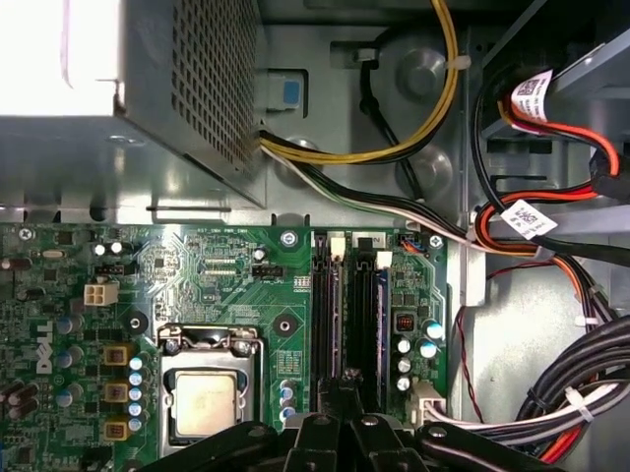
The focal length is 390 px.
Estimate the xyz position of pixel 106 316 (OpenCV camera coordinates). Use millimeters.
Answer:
(-103, 37, 193)

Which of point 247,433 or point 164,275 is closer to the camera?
point 247,433

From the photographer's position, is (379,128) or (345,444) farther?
(379,128)

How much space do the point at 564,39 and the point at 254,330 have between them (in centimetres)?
17.2

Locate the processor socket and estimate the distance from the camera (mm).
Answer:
(205, 398), 187 mm

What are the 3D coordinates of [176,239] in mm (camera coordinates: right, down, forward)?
(-69, -1, 195)

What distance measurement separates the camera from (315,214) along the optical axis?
20.3cm

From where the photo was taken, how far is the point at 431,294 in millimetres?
193

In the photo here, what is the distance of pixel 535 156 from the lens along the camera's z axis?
199 millimetres

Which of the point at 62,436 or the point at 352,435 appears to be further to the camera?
the point at 62,436

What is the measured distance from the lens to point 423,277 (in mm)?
193

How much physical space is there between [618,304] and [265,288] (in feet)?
0.48

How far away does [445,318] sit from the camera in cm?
20.1

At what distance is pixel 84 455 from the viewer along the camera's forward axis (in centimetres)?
19.3

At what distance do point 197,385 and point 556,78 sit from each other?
0.20 metres

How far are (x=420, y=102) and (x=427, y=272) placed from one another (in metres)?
0.09

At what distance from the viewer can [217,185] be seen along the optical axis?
4.75 inches

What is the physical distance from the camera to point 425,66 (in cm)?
20.3
